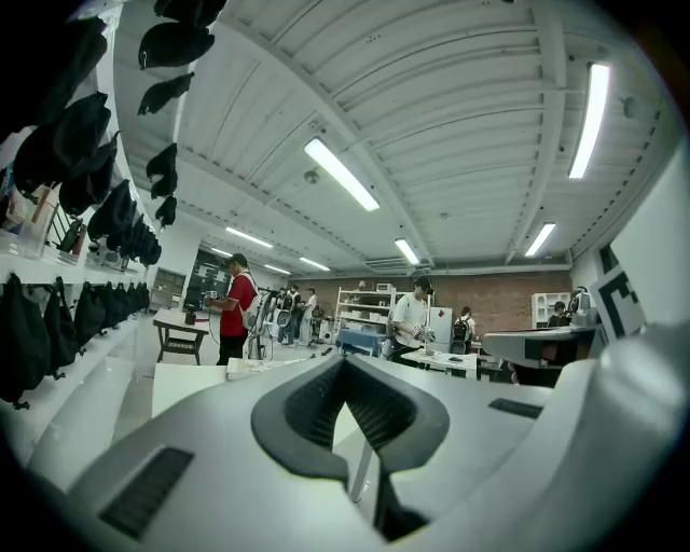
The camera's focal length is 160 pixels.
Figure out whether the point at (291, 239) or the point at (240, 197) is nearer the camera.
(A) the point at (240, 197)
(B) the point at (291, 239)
(A) the point at (240, 197)
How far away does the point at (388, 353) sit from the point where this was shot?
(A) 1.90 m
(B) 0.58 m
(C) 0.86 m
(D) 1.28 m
(A) 1.90 m
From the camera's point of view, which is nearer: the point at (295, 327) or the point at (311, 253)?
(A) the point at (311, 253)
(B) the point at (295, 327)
(B) the point at (295, 327)
